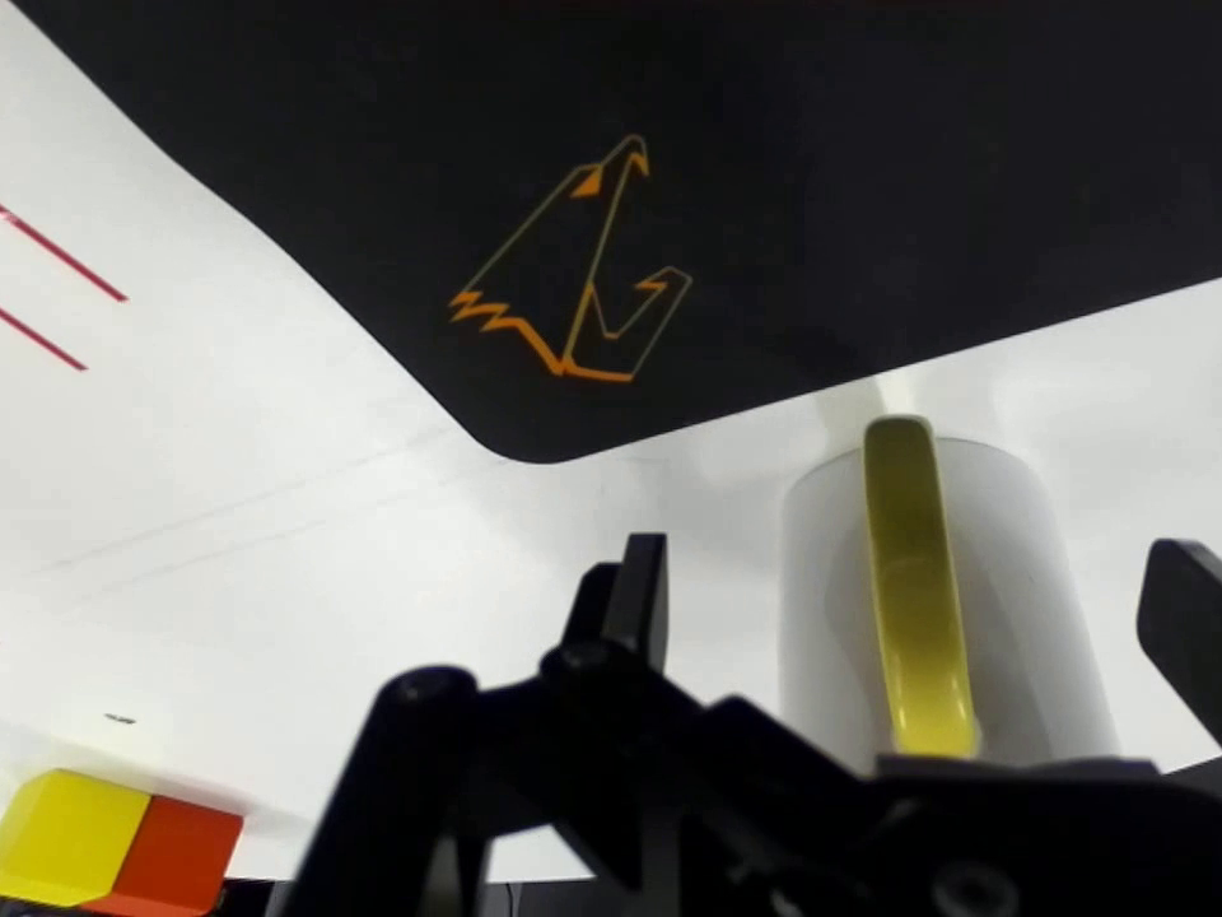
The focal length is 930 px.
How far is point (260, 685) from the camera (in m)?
0.36
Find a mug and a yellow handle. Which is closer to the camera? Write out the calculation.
Mug: at (821, 585), depth ≈ 21.7 cm
Yellow handle: at (915, 572), depth ≈ 17.3 cm
Comparison: 17.3 < 21.7
Answer: yellow handle
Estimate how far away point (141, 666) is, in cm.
35.0
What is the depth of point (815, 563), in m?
0.22
